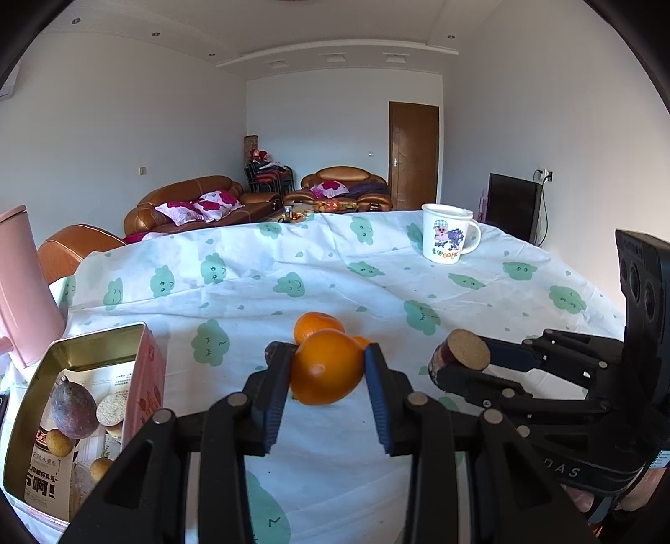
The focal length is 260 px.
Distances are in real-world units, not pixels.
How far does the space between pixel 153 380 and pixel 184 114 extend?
3708mm

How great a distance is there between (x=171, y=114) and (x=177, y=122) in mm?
159

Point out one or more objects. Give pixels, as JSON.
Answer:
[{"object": "pink kettle", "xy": [23, 288]}, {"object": "open metal tin", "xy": [76, 356]}]

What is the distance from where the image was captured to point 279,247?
16.95 inches

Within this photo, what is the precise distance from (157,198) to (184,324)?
2.681 meters

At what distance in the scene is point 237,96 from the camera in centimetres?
343.2

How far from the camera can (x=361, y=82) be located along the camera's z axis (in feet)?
10.965

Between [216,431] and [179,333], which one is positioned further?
[179,333]

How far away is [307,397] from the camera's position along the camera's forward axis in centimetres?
11.0

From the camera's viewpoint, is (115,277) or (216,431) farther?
(115,277)

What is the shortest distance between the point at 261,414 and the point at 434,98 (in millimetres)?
4913

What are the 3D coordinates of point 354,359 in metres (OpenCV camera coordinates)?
(0.012, 0.033, 0.113)

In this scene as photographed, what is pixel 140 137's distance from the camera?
188.9 cm

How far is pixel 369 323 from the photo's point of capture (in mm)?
284

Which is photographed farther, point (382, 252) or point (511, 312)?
point (382, 252)

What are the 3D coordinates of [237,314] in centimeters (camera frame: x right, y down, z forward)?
(-11.0, 3.4, 29.6)

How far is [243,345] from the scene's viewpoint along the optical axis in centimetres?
24.7

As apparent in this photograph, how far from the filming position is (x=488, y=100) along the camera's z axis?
1.913 metres
